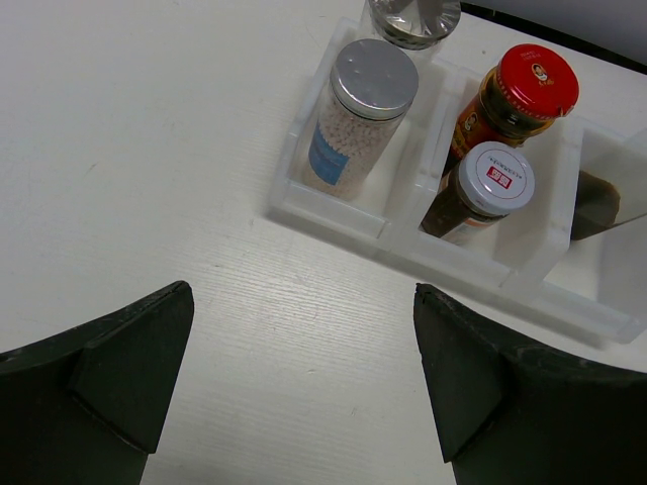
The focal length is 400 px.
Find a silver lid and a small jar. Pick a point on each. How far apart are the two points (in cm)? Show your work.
Silver lid: pixel (374, 76), depth ≈ 25.3 cm
Small jar: pixel (367, 98), depth ≈ 24.8 cm
Offset across the image ≈ 1.7 cm
Depth offset = 25.3 - 24.8 = 0.5 cm
Straight-line distance = √(offset across the image² + depth offset²) = √(1.7² + 0.5²) = 1.8 cm
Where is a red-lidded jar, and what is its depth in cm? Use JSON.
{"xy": [531, 90], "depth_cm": 29.2}
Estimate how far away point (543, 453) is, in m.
0.066
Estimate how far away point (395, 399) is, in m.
0.343
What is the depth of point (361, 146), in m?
0.290
